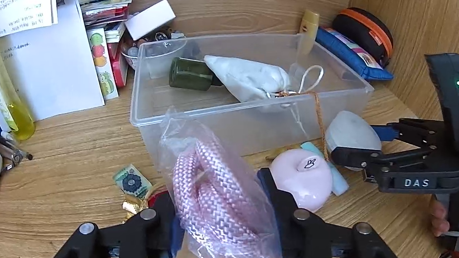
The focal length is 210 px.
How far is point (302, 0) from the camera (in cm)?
38.9
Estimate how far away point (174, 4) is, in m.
0.327
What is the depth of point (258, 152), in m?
0.228
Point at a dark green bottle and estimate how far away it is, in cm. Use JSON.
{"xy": [188, 73], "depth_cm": 26.3}
